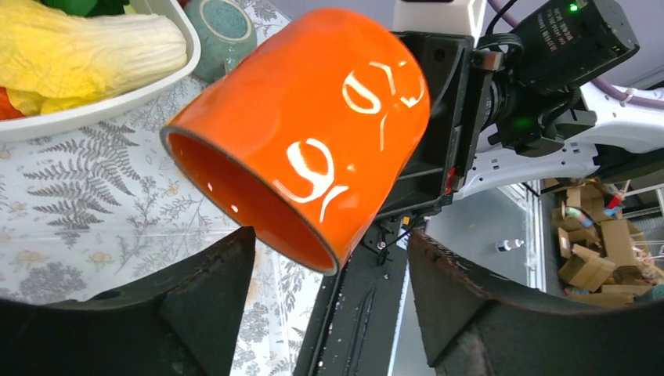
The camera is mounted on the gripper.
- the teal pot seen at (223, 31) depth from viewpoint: 447 mm
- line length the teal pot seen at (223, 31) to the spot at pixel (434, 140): 366 mm
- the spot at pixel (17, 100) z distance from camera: 308 mm
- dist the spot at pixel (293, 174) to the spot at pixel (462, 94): 137 mm
